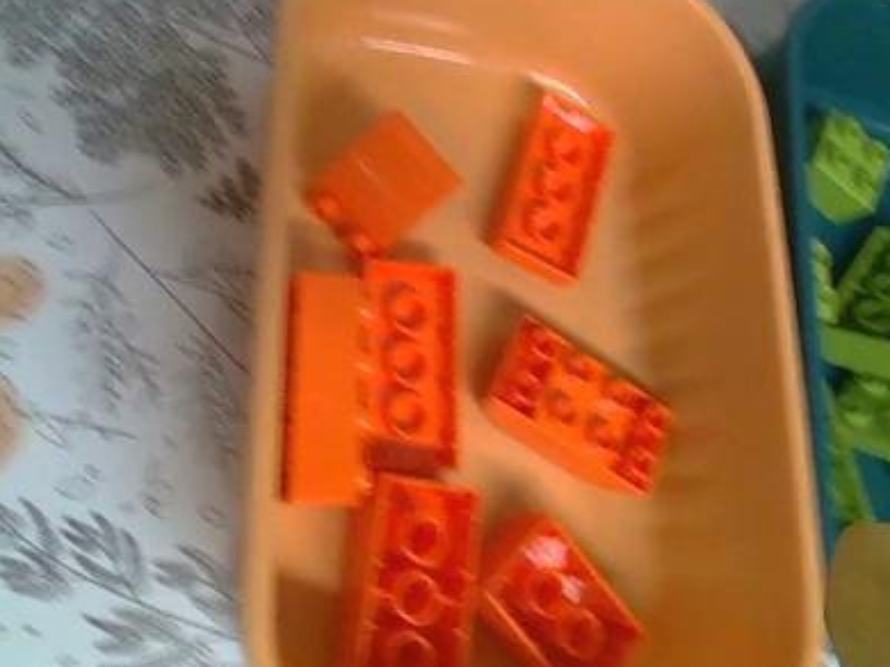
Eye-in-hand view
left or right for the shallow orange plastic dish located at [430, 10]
right

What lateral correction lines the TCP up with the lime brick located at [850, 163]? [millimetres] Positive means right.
+192

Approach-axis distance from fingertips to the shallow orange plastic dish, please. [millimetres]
237

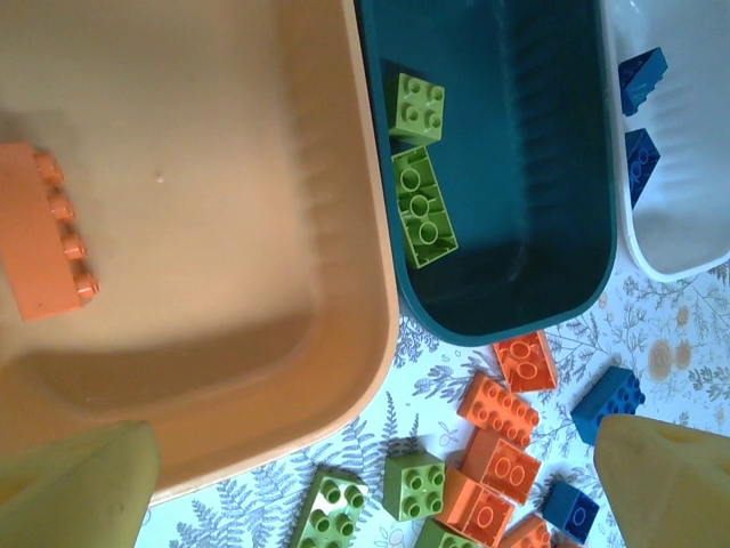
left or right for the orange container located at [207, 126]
left

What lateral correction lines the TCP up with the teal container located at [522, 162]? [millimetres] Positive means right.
+106

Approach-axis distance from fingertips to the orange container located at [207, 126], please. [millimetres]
157

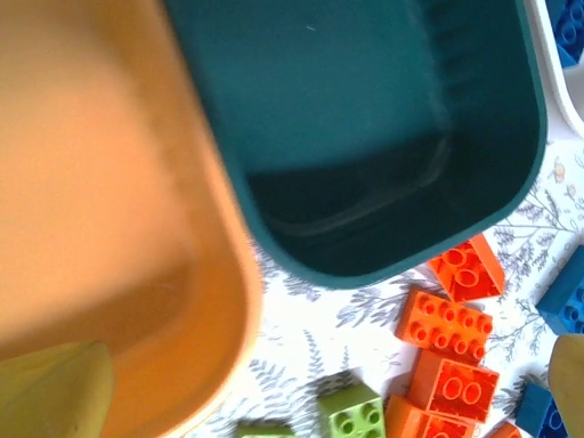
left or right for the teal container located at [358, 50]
right

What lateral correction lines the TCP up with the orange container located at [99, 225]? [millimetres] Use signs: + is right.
-104

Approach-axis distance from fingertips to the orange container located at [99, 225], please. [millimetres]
105

